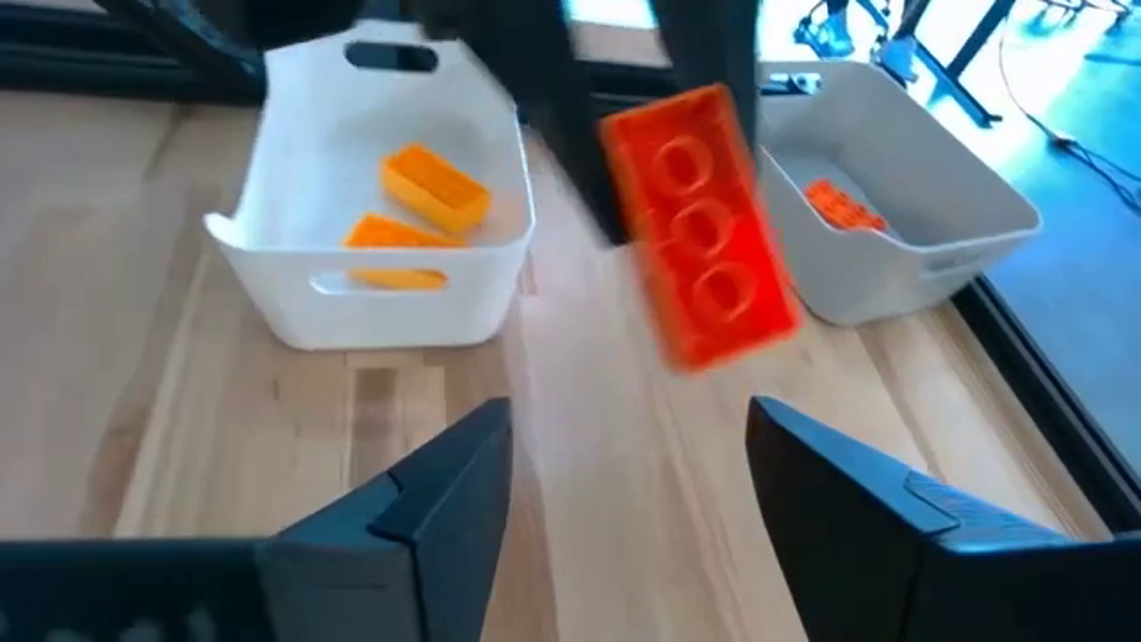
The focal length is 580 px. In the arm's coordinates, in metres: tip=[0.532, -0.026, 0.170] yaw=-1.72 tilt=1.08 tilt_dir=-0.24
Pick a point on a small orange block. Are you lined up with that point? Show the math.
Small orange block: pixel (430, 186)
Going straight down, the gripper lands at: (535, 637)
Gap right in the picture ≈ -0.083 m
Gap up in the picture ≈ 0.245 m
Picture right, in the arm's axes = (cos(yaw), sin(yaw)) = (cos(-1.72), sin(-1.72)) = (-0.149, -0.989)
Picture up, in the arm's axes = (-sin(yaw), cos(yaw)) = (0.989, -0.149)
Move = gap right × picture right + gap up × picture up = -0.083 × (-0.149, -0.989) + 0.245 × (0.989, -0.149) = (0.255, 0.046) m
New position = tip + move = (0.532, -0.026) + (0.255, 0.046) = (0.787, 0.020) m
Length of the move = √(0.255² + 0.046²) = 0.259 m
Lined up (within 0.02 m)? 0.259 ≥ 0.02, so no
